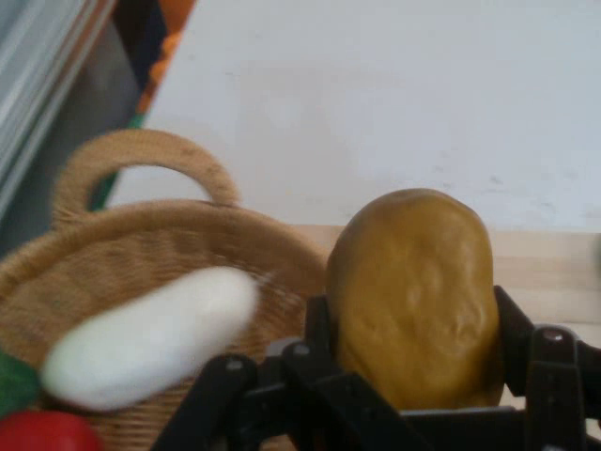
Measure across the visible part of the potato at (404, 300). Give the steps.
Physical span ≈ 4.6 cm
Edges: (330, 306), (494, 294)
Span in the image = √((494 - 330)² + (306 - 294)²) = 164 px
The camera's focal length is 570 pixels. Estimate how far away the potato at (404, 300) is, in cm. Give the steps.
Depth = focal length × physical span / span in the image = 570 × 4.6 / 164 = 16.0 cm
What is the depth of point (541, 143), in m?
0.485
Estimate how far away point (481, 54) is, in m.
0.534
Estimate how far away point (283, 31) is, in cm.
55.1
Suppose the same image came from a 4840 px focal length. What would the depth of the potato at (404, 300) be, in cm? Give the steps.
Depth = focal length × physical span / span in the image = 4840 × 4.6 / 164 = 135.8 cm
